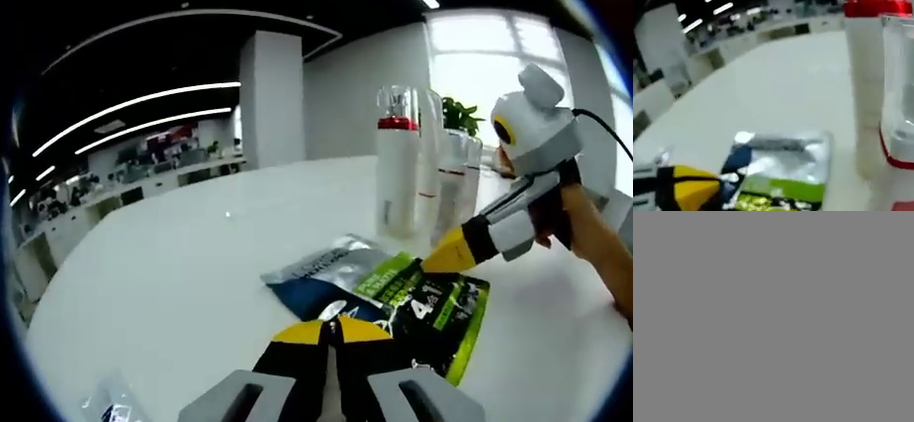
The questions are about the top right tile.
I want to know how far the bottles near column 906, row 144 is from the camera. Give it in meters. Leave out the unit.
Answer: 0.037
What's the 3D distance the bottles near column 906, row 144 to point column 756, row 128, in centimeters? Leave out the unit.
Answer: 20.4
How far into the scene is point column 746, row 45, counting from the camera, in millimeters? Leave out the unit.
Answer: 2601
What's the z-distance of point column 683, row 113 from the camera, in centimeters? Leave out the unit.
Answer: 40.5
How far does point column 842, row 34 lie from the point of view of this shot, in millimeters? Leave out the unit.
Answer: 669
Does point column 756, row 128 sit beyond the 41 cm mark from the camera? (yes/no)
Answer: No
